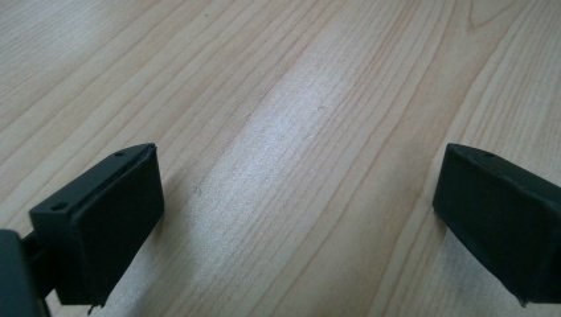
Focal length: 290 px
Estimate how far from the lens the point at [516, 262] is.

64 millimeters

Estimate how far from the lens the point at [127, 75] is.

121 millimeters

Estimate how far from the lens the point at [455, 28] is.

134 millimeters

